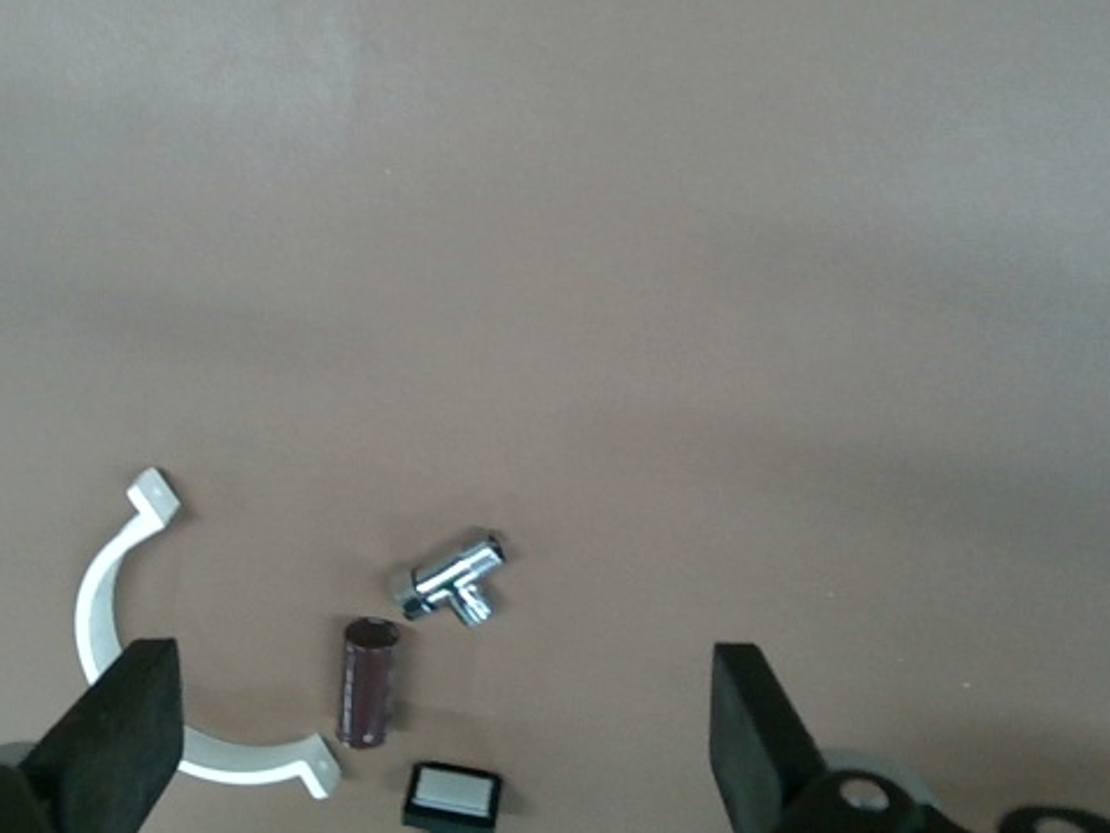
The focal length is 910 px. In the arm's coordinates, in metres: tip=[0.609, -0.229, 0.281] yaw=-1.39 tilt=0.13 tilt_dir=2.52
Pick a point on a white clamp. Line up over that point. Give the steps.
White clamp: at (212, 759)
Going straight down, the gripper lands at: (538, 372)
Error right in the image ≈ -0.183 m
Error up in the image ≈ -0.220 m
Image right, in the arm's axes = (cos(yaw), sin(yaw)) = (cos(-1.39), sin(-1.39)) = (0.180, -0.984)
Image up, in the arm's axes = (-sin(yaw), cos(yaw)) = (0.984, 0.180)
Move = error right · image right + error up · image up = -0.183 · (0.180, -0.984) + (-0.220) · (0.984, 0.180) = (-0.249, 0.140) m
Goal = tip + move = (0.609, -0.229) + (-0.249, 0.140) = (0.360, -0.089) m
Distance to move = √((-0.249)² + 0.140²) = 0.286 m
Lined up to begin with (within 0.02 m)? 0.286 ≥ 0.02, so no
